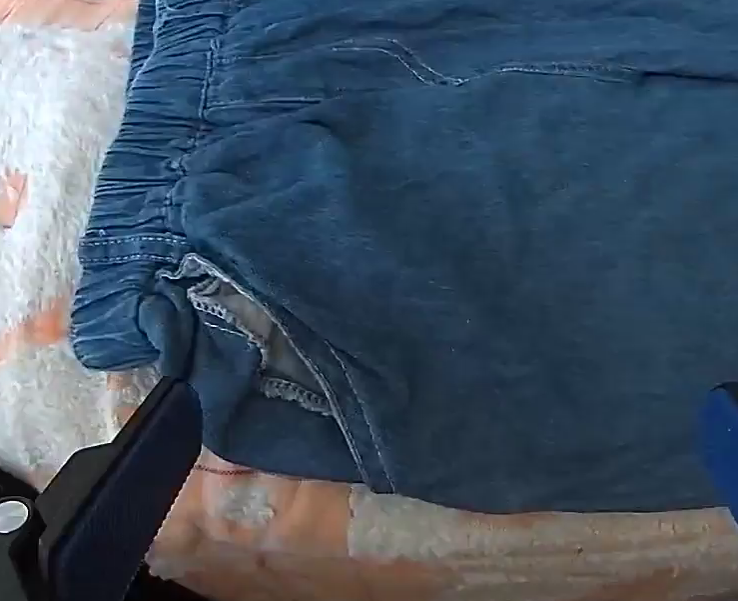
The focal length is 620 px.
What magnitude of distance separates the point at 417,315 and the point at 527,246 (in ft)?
0.158

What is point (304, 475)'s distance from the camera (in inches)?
7.02

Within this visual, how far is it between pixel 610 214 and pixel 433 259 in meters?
0.072

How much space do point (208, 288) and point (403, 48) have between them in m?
0.138

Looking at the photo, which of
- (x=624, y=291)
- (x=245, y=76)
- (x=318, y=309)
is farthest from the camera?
(x=245, y=76)

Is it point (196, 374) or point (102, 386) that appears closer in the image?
point (196, 374)

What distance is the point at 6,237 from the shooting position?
21.6cm

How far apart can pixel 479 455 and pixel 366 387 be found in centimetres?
3.8

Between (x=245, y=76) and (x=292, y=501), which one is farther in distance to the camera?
(x=245, y=76)

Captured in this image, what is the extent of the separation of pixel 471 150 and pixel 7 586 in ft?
0.647

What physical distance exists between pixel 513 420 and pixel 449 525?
0.041 meters

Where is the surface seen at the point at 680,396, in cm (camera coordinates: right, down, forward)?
(9.9, 3.4, 17.9)

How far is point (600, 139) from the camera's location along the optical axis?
228 millimetres

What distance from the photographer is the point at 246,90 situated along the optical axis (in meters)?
0.224

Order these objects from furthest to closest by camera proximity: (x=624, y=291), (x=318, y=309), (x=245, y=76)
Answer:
(x=245, y=76), (x=624, y=291), (x=318, y=309)

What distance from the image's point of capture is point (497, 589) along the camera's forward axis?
19.9cm

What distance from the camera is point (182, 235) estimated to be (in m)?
0.183

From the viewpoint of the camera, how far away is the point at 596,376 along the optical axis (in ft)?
0.599

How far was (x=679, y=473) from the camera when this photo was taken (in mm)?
171

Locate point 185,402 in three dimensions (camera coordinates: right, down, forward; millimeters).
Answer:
(-34, 19, 110)

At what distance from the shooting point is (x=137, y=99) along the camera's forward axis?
0.221 meters

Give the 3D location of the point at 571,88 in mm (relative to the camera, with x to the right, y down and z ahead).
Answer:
(86, -90, 241)
